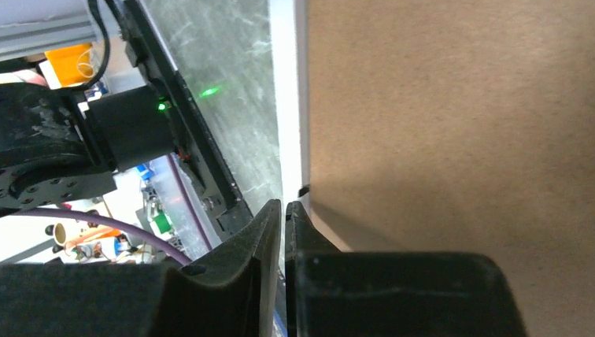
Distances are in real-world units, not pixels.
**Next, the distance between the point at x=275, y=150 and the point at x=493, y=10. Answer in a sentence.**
The distance is about 13.5 cm.

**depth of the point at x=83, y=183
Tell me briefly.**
Around 24.6 cm.

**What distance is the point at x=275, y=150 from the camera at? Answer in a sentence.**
It's roughly 18.8 cm from the lens.

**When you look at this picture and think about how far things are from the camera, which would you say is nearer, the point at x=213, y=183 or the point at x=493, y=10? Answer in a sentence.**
That would be the point at x=493, y=10.

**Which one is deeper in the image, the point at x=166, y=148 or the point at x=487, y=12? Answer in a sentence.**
The point at x=166, y=148 is more distant.

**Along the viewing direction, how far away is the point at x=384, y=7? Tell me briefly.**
Around 8.4 cm.

